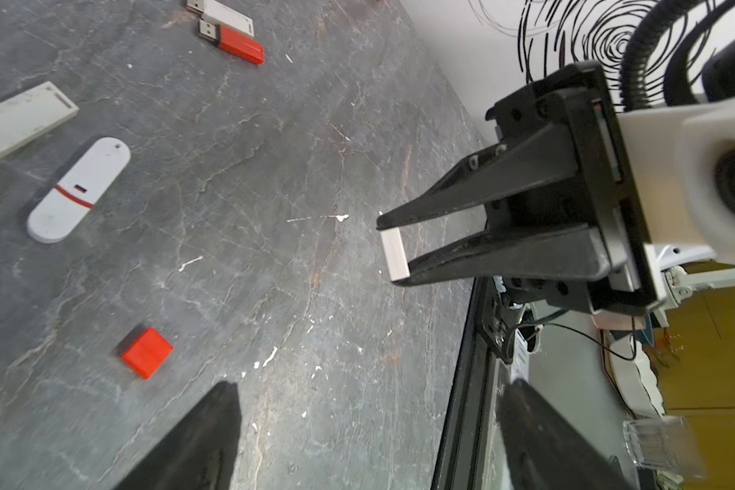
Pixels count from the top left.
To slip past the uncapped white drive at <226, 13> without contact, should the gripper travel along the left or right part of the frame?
right

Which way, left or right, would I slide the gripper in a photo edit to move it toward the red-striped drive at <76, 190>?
left

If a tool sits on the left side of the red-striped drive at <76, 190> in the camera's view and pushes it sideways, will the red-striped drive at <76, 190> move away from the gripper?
no

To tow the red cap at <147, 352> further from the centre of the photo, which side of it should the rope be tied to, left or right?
left

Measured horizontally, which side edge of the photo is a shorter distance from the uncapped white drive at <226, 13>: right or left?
left

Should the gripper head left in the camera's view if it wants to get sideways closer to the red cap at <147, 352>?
yes

